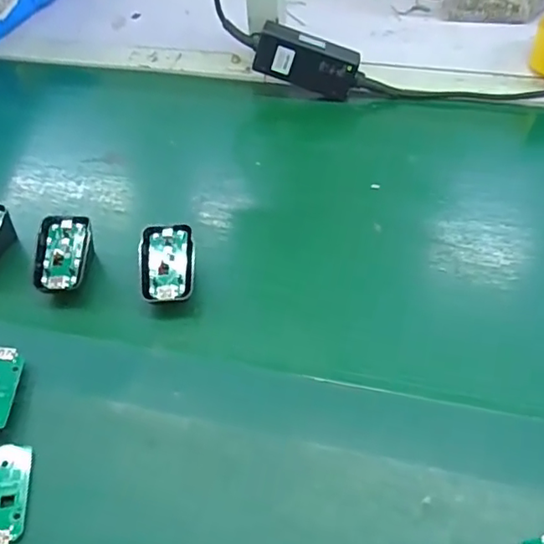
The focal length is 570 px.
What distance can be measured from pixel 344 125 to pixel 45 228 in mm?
385

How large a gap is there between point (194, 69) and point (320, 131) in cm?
17.9

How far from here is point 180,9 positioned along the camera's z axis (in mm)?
874

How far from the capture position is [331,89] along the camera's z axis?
0.664 metres

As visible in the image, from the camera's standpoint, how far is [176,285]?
0.467 meters

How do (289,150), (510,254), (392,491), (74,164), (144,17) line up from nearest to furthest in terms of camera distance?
(392,491)
(510,254)
(74,164)
(289,150)
(144,17)

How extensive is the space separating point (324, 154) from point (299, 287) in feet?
0.579

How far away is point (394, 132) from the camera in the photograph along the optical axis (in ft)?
2.339

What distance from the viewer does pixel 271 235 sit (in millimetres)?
747

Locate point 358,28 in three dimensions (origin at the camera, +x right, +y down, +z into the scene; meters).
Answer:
(0.120, -0.336, 0.794)

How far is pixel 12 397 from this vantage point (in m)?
0.408

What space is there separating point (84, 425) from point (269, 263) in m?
0.389

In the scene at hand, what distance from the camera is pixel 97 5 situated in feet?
2.853

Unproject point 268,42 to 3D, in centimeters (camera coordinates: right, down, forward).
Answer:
(-0.4, -25.6, 63.9)

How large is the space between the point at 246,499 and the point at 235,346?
40.8 cm

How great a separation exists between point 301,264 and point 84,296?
0.326 meters

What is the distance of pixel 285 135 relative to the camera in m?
0.725

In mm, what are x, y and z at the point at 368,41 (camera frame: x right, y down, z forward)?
(132, -314, 782)

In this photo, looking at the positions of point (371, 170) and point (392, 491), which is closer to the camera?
point (392, 491)

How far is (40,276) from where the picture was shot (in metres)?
0.480

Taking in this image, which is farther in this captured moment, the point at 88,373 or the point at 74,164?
the point at 74,164

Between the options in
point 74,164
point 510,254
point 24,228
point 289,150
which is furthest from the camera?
point 289,150

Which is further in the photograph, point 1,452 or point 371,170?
point 371,170
